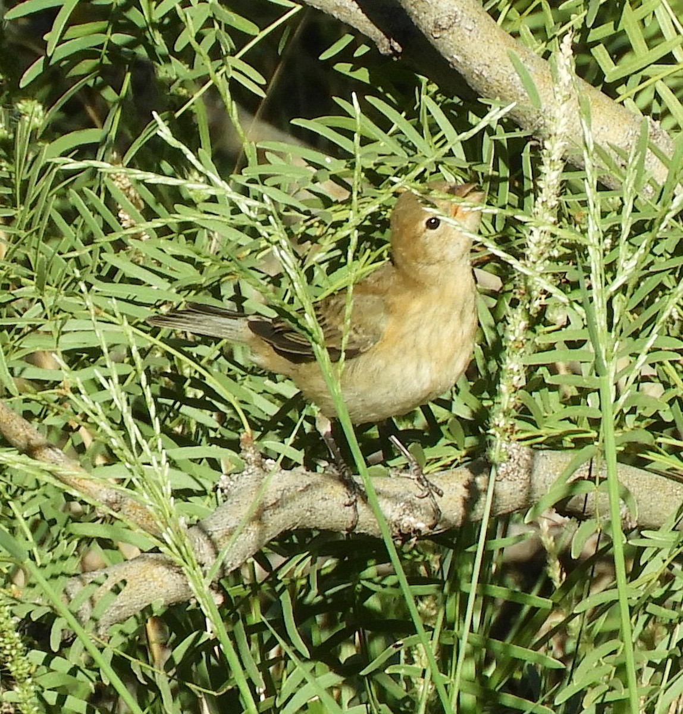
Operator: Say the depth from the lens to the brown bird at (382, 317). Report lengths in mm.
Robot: 445 mm
